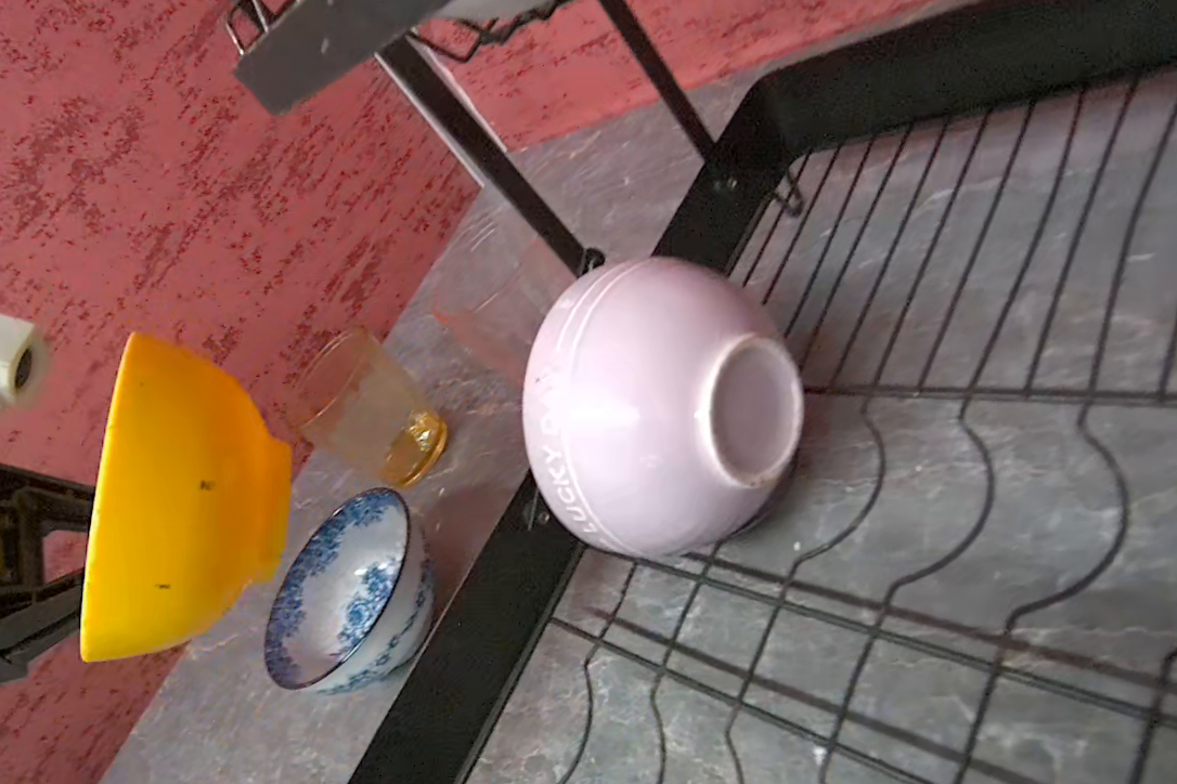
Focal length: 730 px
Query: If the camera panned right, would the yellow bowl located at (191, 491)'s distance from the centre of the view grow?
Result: yes
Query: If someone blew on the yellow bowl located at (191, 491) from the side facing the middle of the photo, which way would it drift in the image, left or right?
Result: left
